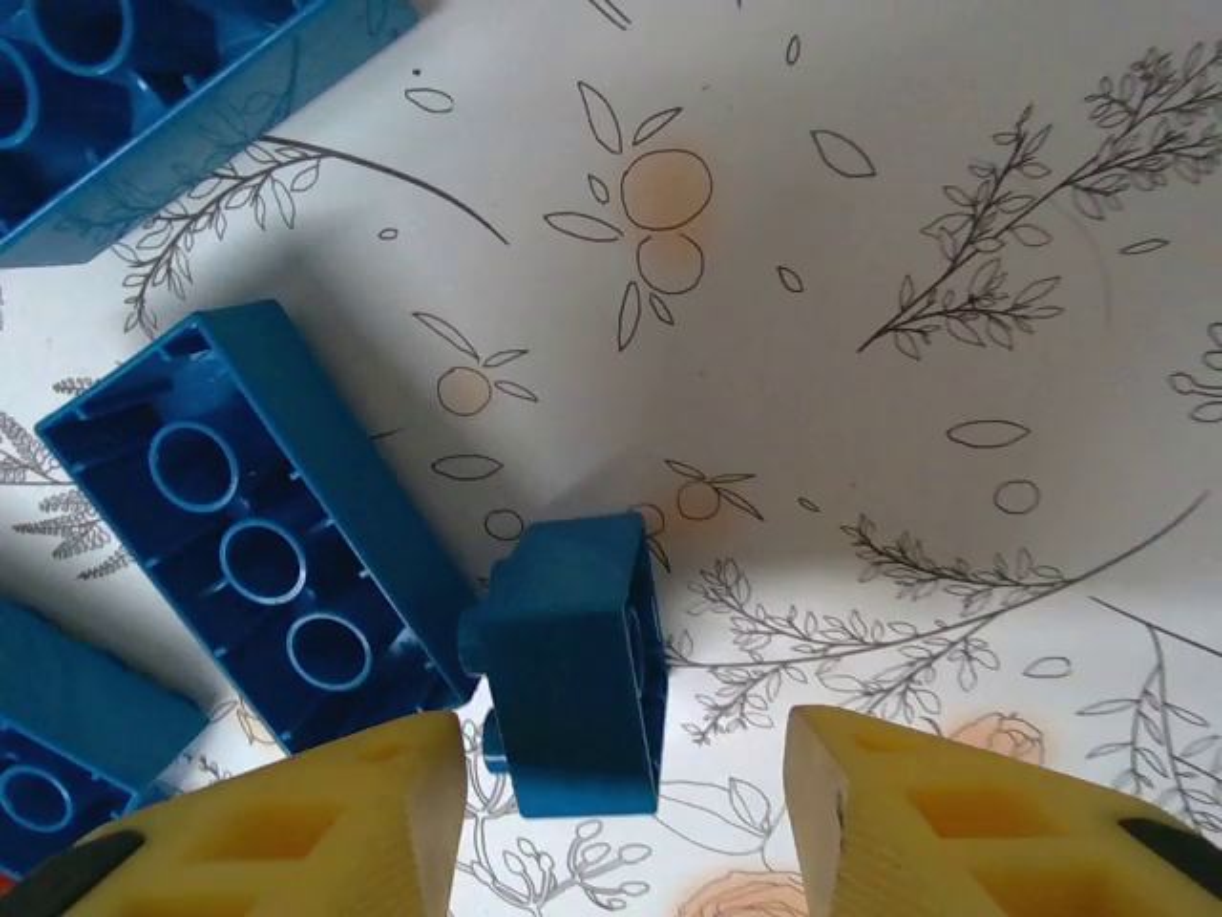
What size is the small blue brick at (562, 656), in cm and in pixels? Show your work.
True span ≈ 4.3 cm
Opposite edges: (547, 521), (580, 816)
Span in pixels = √((580 − 547)² + (816 − 521)²) = 297 px
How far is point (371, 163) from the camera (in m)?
0.11
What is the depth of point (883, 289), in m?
0.10
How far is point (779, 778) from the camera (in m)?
0.13
